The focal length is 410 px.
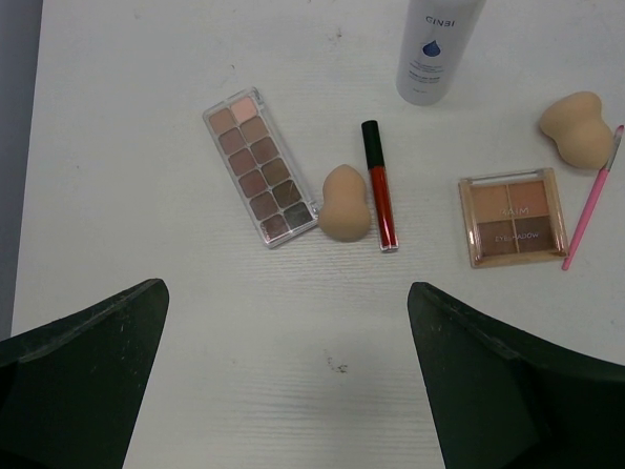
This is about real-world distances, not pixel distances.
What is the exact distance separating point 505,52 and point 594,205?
138 millimetres

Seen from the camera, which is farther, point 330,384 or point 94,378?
point 330,384

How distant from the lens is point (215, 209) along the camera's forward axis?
0.338 metres

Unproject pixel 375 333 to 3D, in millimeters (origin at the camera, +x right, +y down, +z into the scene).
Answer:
(47, 74, 307)

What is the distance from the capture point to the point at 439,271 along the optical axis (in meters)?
0.309

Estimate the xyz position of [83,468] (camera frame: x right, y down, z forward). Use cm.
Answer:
(-5.3, 5.4, 9.2)

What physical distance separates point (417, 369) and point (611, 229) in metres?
0.174

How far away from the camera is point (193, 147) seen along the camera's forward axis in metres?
0.349

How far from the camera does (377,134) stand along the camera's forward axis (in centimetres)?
32.3

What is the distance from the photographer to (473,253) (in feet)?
0.998

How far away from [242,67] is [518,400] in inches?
13.59

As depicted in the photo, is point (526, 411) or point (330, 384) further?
point (330, 384)

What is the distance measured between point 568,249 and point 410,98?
0.534 ft

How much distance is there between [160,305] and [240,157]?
21.6cm

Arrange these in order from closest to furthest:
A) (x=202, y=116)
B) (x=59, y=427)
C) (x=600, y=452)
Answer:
1. (x=600, y=452)
2. (x=59, y=427)
3. (x=202, y=116)

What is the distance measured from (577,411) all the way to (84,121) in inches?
16.28

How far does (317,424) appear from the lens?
302mm

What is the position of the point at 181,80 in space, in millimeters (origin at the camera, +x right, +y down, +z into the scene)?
(-116, -136, 361)

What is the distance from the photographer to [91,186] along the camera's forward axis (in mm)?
355

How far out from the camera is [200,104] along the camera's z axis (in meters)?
0.355

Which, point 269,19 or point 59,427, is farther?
point 269,19

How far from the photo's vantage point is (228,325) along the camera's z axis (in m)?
0.321

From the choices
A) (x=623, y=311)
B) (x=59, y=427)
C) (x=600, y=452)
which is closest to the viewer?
(x=600, y=452)
